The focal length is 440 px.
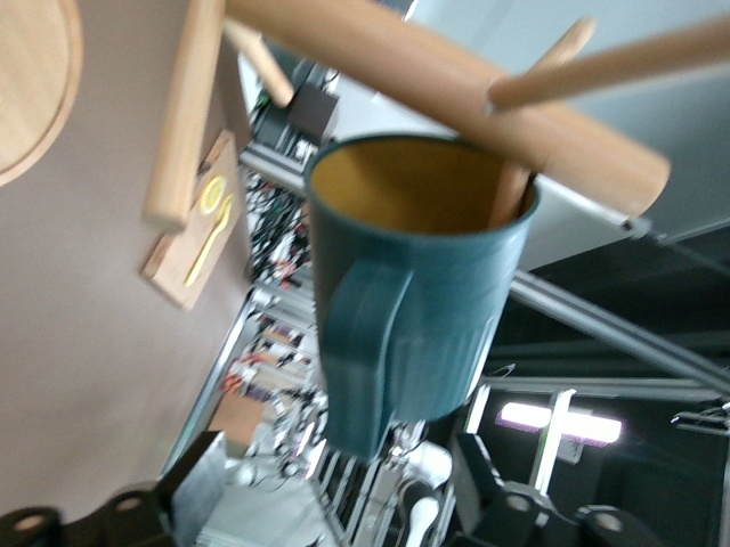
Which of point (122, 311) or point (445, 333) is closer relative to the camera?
point (445, 333)

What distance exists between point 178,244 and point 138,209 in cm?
14.5

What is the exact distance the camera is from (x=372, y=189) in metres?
0.18

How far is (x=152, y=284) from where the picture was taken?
2.108ft

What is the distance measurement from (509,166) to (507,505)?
10.5 centimetres

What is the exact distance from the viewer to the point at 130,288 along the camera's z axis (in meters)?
0.56

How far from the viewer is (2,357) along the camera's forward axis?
35.6cm

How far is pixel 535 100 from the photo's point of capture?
123 millimetres

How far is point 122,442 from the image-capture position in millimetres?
892

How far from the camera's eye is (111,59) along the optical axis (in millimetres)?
325

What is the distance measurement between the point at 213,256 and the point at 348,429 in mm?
783

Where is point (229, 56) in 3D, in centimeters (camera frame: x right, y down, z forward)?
(-17.2, -27.6, 54.5)

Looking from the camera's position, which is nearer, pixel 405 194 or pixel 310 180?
pixel 310 180

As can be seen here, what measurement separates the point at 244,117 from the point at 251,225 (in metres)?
0.57

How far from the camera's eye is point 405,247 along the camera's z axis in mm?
131

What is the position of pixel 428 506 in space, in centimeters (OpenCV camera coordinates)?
(14.2, 54.3, 104.4)

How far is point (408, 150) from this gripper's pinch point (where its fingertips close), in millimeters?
115

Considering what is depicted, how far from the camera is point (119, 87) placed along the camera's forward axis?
1.148 ft

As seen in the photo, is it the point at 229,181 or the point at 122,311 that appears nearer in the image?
the point at 122,311

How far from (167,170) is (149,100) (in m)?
0.37

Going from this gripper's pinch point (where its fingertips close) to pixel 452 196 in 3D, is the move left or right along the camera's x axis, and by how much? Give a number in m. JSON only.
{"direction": "right", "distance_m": 0.044}

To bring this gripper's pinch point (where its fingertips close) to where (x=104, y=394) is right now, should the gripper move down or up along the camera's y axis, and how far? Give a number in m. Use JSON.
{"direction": "down", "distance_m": 0.110}

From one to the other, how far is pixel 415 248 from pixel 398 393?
66mm

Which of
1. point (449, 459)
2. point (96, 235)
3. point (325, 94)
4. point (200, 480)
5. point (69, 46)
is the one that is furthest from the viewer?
point (449, 459)

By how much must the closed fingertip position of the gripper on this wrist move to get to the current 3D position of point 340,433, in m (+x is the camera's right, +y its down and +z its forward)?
(0.000, -0.003, 0.003)

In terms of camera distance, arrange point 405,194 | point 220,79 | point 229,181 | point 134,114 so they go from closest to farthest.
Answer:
point 405,194 < point 134,114 < point 220,79 < point 229,181

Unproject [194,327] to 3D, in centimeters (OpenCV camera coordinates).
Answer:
(-43.7, 12.4, 110.7)
